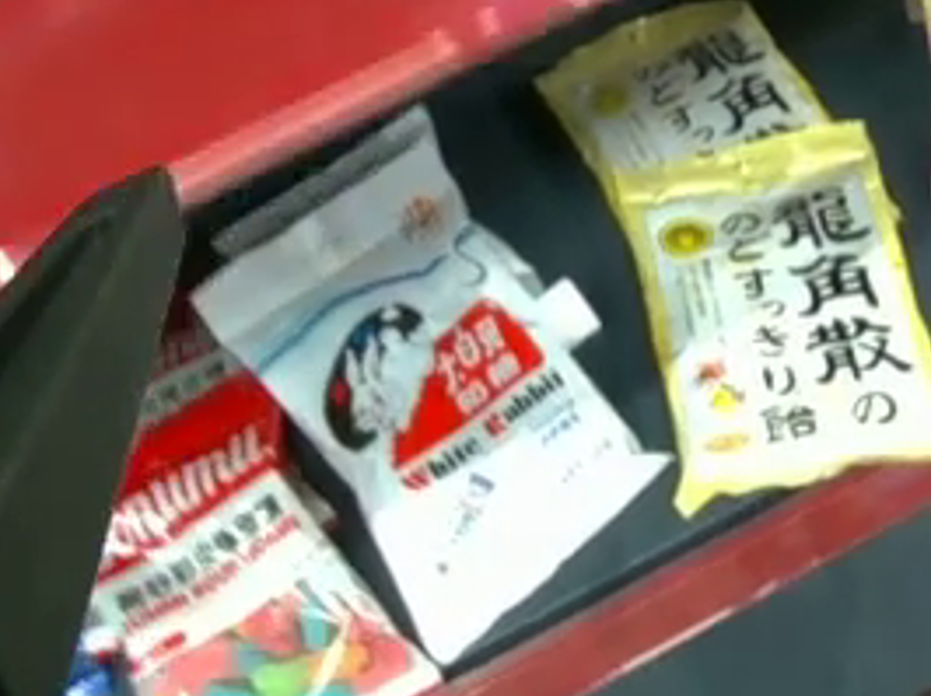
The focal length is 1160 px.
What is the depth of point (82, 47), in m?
0.171
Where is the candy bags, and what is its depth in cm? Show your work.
Location: (806, 299)
Edge pixels: (657, 340), (911, 288)
Apparent size = √((911 − 657)² + (340 − 288)²) = 259 px
True size ≈ 12.3 cm
Depth = focal length × true size / apparent size = 1160 × 12.3 / 259 = 55.1 cm
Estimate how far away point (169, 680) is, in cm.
51.8
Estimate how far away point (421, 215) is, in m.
0.591
